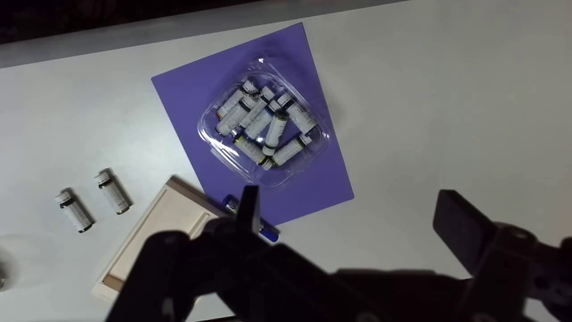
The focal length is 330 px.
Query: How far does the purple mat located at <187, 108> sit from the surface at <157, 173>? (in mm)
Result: 136mm
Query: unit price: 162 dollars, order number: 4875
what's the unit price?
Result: the unit price is 162 dollars.
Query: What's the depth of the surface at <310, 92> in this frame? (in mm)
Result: 558mm
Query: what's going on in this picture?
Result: a gripper is over a pale tabletop with a clear plastic container of small labelled vials on a purple sheet, plus a couple of loose vials and a wooden tray nearby.
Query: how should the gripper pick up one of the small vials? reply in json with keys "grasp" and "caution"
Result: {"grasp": "close the jaws across the narrow sides of the body, near the middle", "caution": "squeeze gently, since it may be breakable"}
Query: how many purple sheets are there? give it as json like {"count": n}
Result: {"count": 1}
